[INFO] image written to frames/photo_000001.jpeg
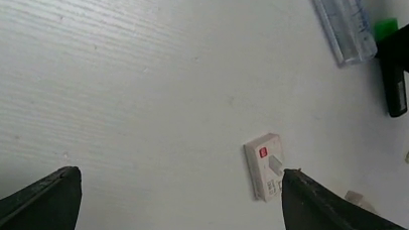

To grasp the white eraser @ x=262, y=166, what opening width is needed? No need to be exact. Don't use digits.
Three centimetres
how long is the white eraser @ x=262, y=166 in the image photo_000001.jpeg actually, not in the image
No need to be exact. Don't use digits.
Six centimetres
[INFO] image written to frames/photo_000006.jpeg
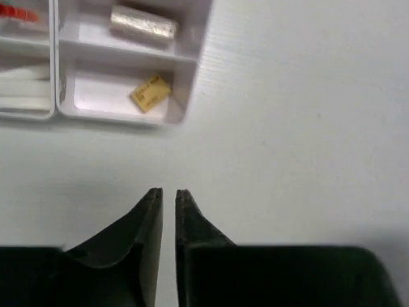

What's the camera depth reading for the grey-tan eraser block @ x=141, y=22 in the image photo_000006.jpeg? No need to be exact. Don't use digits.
Twenty-six centimetres
